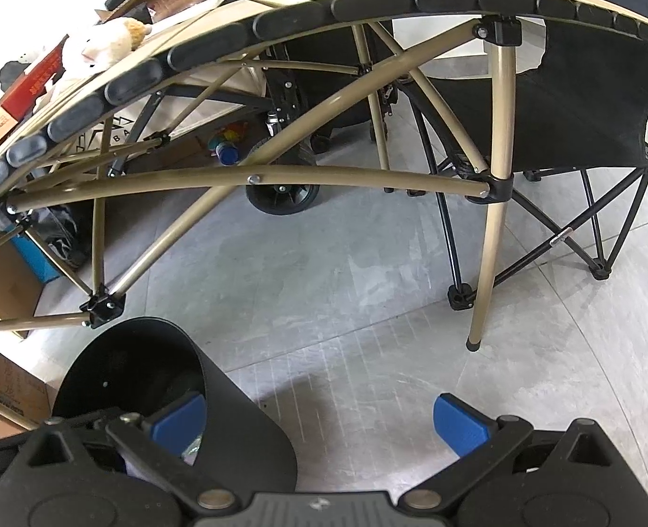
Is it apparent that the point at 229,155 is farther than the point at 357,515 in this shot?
Yes

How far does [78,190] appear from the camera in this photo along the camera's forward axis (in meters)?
0.20

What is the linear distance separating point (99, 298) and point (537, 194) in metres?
0.85

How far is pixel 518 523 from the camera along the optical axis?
40mm

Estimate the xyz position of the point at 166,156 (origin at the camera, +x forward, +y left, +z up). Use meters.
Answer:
(1.197, 0.591, 0.421)

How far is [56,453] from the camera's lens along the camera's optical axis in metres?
0.06

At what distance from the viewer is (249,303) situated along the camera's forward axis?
0.67m

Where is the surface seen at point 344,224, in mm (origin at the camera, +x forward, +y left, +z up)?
(755, -44, 84)

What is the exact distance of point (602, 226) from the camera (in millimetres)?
594

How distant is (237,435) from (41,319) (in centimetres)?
24.5

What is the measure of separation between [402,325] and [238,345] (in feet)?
0.96

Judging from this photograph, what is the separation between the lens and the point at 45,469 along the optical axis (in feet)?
0.15

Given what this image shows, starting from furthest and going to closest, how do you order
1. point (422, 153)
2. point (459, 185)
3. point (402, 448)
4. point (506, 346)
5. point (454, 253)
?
point (422, 153)
point (454, 253)
point (506, 346)
point (402, 448)
point (459, 185)

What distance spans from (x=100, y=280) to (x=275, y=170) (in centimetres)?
23.0

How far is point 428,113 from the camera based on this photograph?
0.47 meters

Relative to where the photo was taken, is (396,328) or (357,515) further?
(396,328)

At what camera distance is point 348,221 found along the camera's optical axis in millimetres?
757

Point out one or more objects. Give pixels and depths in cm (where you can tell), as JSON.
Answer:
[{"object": "black folding chair", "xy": [556, 113], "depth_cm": 43.1}, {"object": "cream plush", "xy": [107, 38]}]
